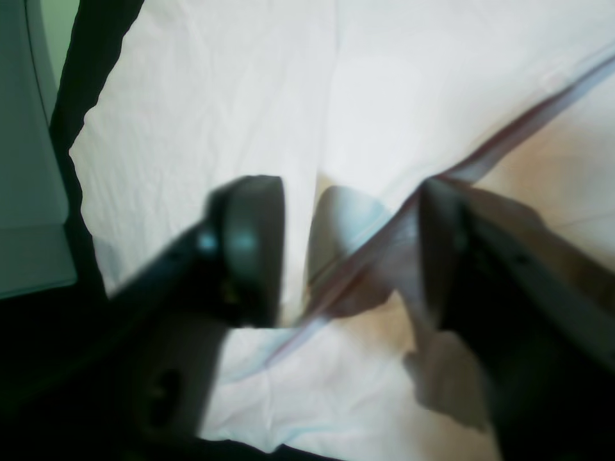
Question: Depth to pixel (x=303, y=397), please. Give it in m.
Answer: 0.22 m.

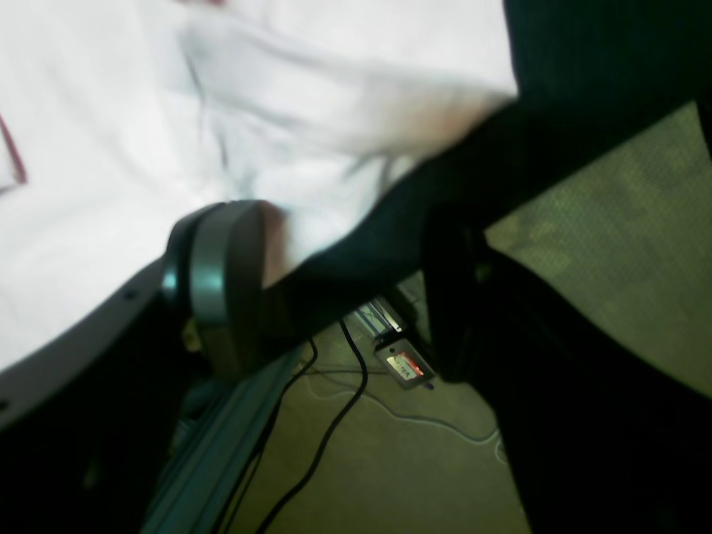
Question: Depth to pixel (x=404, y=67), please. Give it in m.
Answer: 0.10 m.

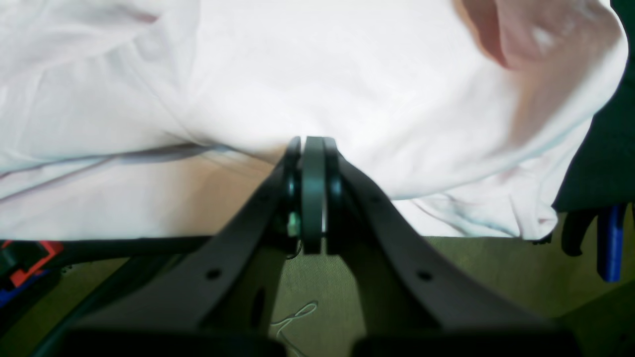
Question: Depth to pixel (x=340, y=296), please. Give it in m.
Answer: 1.05 m.

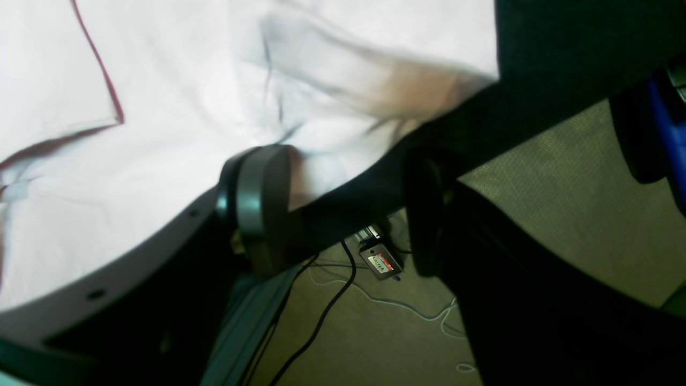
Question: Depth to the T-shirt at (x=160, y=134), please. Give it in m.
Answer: 0.13 m.

